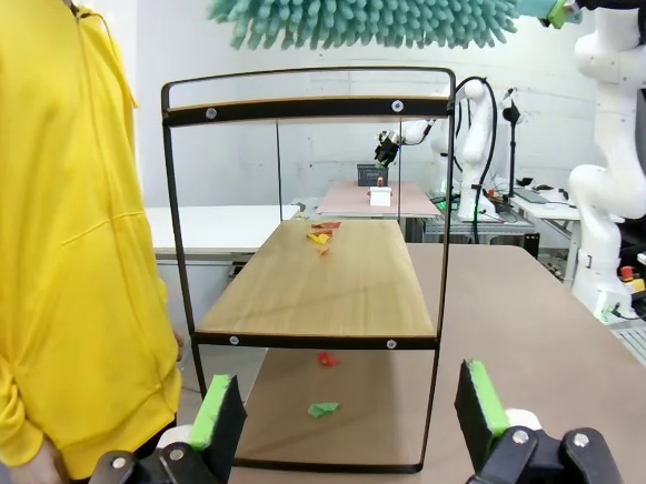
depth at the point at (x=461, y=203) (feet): 6.4
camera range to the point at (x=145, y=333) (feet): 1.6
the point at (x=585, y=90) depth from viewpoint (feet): 9.8
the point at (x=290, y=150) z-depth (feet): 11.3
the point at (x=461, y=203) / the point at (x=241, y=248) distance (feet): 4.2
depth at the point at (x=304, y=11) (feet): 0.7
